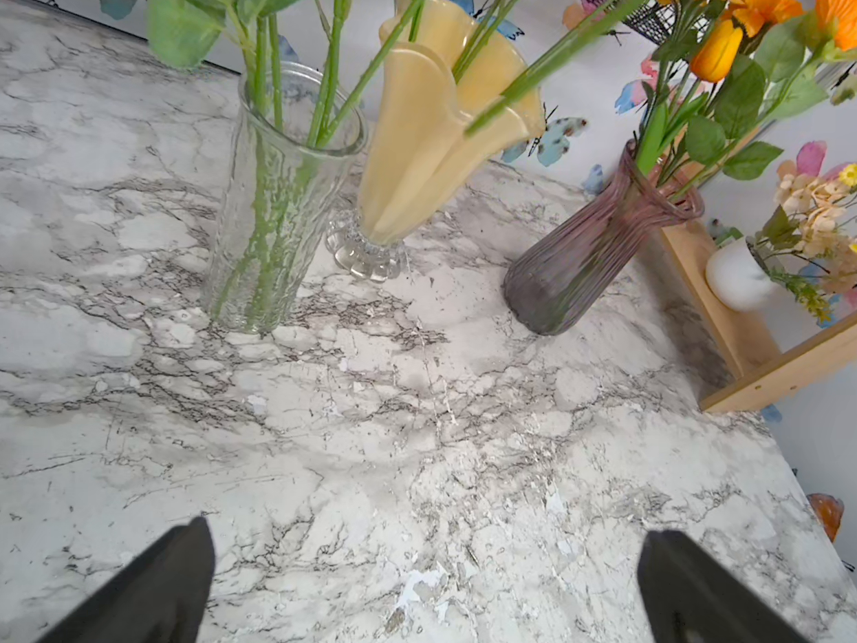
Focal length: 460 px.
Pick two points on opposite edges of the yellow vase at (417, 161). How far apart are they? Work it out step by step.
True size: about 24.6 cm
Endpoints: (344, 266), (504, 38)
Size in the image = sqrt((504 - 344)^2 + (266 - 38)^2) = 279 px
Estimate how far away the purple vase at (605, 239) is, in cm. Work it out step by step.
True size: about 19.5 cm
Endpoints: (524, 324), (656, 188)
Size in the image = sqrt((656 - 524)^2 + (324 - 188)^2) = 190 px
Depth = focal length * true size / size in the image = 460 * 19.5 / 190 = 47.2 cm
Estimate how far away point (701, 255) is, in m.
0.725
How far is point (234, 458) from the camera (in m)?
0.334
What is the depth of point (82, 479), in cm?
28.8
